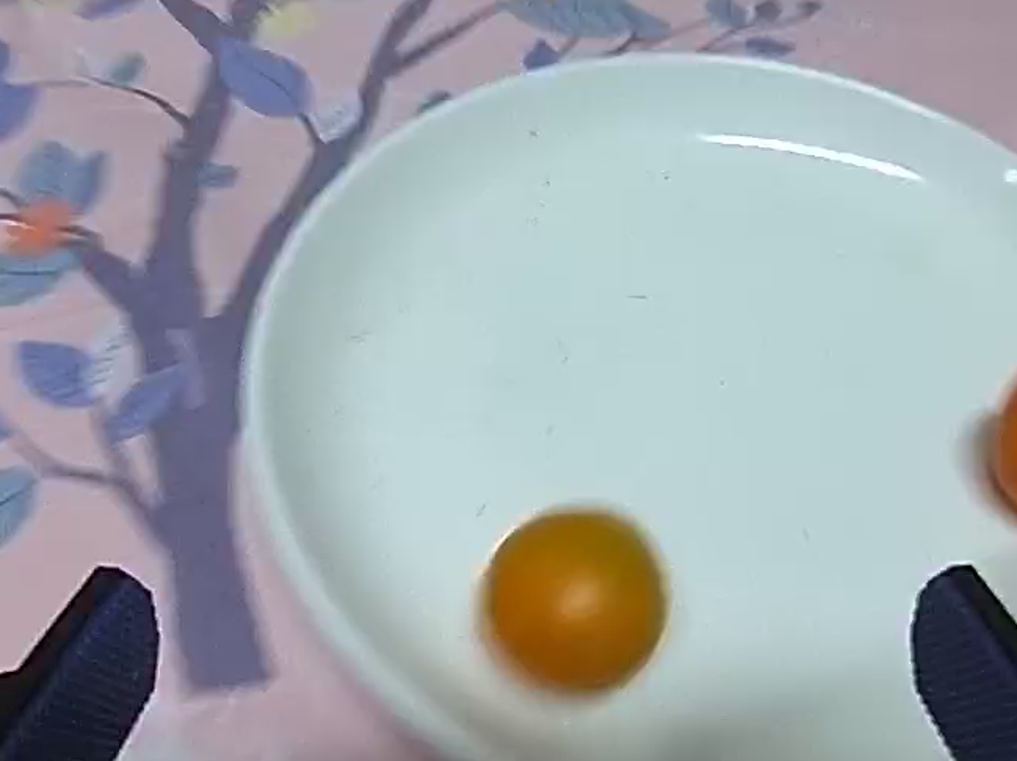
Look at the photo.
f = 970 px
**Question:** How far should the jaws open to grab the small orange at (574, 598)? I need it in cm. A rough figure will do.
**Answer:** Approximately 4cm.

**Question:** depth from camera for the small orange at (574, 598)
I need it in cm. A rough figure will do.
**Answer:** Approximately 18cm.

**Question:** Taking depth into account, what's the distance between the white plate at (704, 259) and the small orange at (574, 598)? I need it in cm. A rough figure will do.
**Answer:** Approximately 14cm.

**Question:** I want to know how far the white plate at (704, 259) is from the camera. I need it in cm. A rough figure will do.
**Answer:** Approximately 29cm.

